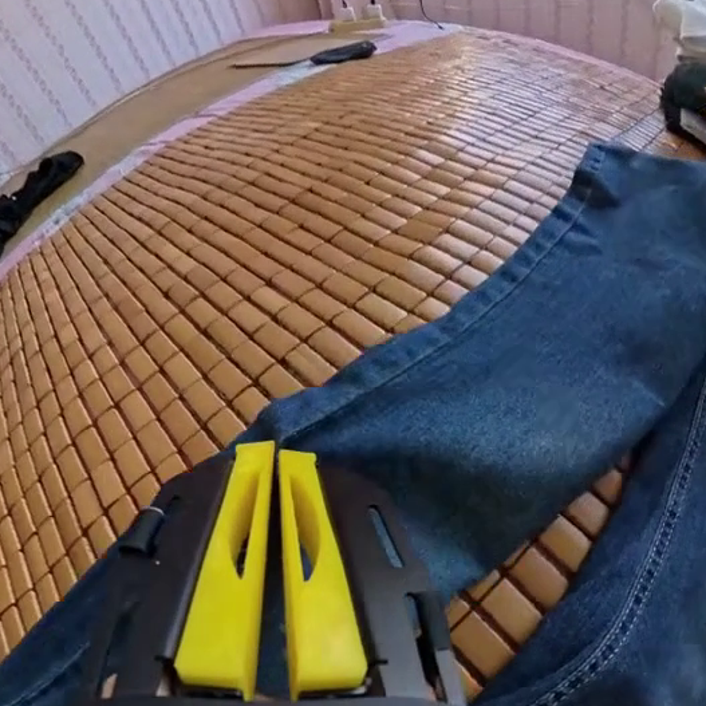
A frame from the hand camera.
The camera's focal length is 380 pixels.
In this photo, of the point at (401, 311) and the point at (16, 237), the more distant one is the point at (16, 237).
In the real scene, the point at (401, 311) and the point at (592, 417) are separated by 153 mm, point to point.
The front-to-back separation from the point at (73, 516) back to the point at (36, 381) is 93 mm.
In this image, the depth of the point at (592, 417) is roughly 216 mm.
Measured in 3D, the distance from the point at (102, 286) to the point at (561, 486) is 478 mm.
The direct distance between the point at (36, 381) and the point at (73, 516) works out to 181 mm.
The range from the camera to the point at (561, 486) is 195 mm.
